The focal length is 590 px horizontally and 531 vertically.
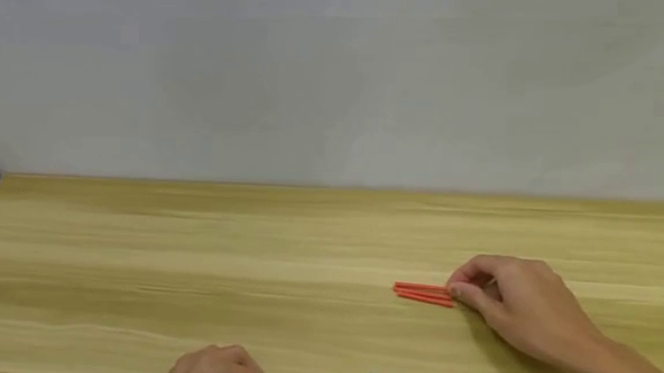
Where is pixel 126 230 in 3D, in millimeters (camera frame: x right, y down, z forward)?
(-248, 59, 677)

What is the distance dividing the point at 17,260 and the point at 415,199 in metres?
0.479

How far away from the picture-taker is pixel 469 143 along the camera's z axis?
681 mm

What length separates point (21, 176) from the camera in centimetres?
74.6

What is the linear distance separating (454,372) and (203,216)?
33.1cm

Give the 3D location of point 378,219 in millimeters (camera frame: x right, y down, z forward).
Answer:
(50, 41, 693)

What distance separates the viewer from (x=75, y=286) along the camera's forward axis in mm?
623

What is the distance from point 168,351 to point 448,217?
34.8cm

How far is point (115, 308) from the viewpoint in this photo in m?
0.605

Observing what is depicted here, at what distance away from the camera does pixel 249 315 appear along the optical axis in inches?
23.88

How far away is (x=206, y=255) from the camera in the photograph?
0.658 m

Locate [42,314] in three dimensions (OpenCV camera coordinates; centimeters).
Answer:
(-31.4, 15.6, 59.5)

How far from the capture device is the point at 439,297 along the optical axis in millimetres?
621

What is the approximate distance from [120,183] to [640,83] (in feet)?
1.929

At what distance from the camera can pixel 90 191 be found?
2.372ft

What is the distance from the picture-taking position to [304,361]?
57.0 centimetres
